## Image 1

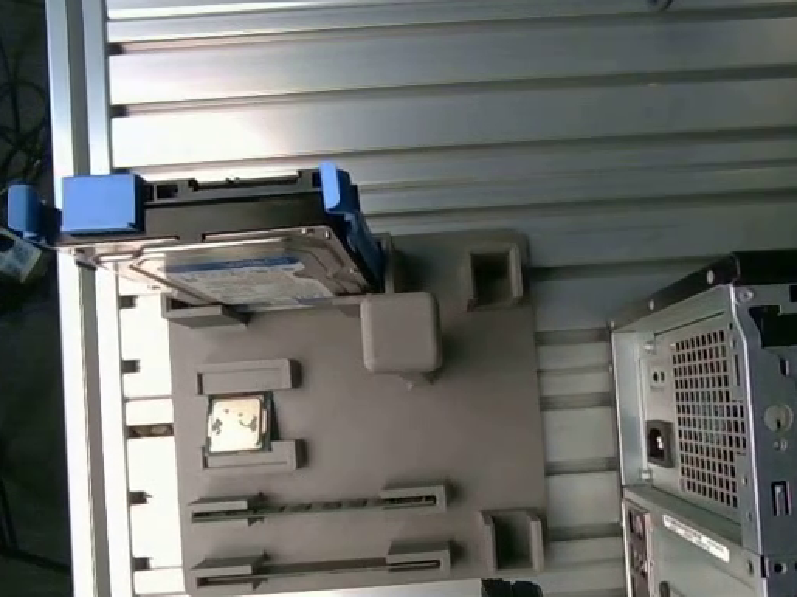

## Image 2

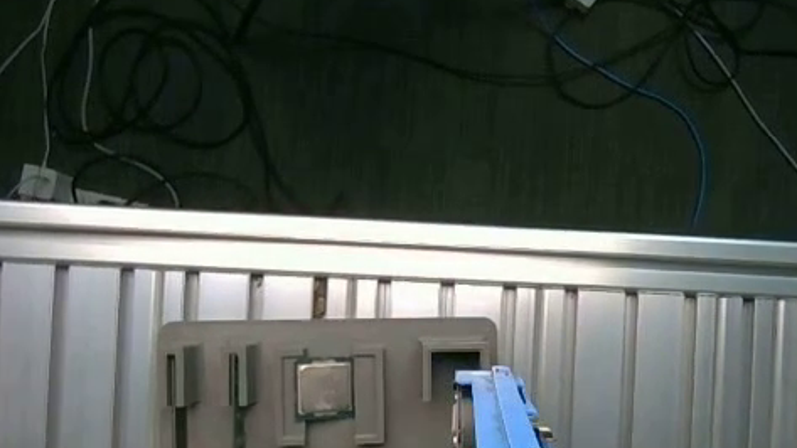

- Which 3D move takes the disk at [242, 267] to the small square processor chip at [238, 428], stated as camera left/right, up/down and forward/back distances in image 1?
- Left by 3.6 cm; down by 7.7 cm; forward by 9.3 cm
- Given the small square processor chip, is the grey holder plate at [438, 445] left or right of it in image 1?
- Right
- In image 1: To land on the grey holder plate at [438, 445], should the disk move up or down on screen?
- Down
